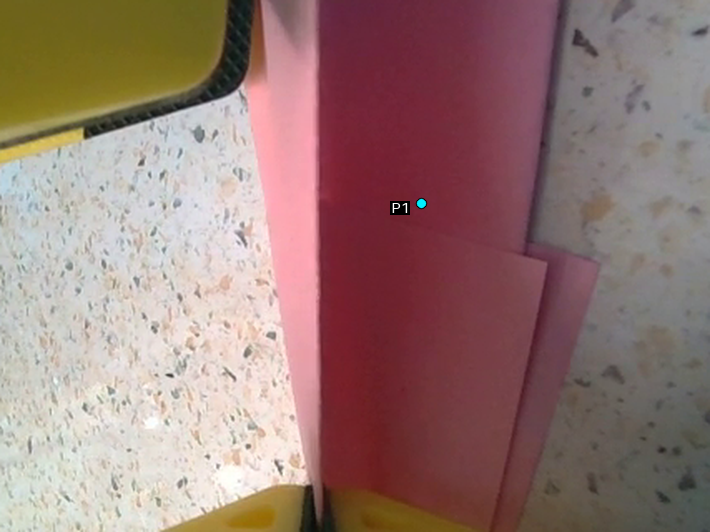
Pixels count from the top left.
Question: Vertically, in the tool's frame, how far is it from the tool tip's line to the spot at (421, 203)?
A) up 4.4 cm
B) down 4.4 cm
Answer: A) up 4.4 cm

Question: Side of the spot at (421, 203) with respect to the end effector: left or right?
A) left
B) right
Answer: B) right

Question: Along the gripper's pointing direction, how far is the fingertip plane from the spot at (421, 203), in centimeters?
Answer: 1.0 cm.

